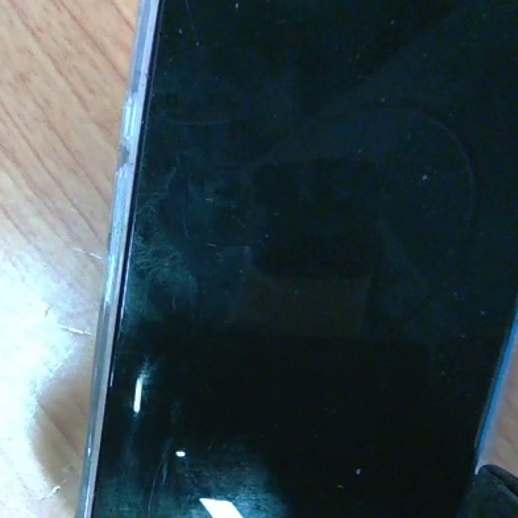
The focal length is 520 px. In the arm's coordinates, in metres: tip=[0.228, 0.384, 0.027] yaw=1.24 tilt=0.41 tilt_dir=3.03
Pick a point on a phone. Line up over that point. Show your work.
Phone: at (339, 169)
Spot straight below the gripper: (219, 455)
Gap right in the picture ≈ 0.023 m
Gap up in the picture ≈ 0.059 m
Picture right, in the arm's axes = (cos(yaw), sin(yaw)) = (cos(1.24), sin(1.24)) = (0.325, 0.946)
Picture up, in the arm's axes = (-sin(yaw), cos(yaw)) = (-0.946, 0.325)
Move = gap right · picture right + gap up · picture up = 0.023 · (0.325, 0.946) + 0.059 · (-0.946, 0.325) = (-0.048, 0.041) m
Target = tip + move = (0.228, 0.384) + (-0.048, 0.041) = (0.180, 0.425) m
Length of the move = √((-0.048)² + 0.041²) = 0.063 m
Lined up to begin with (within 0.02 m)? 0.063 ≥ 0.02, so no
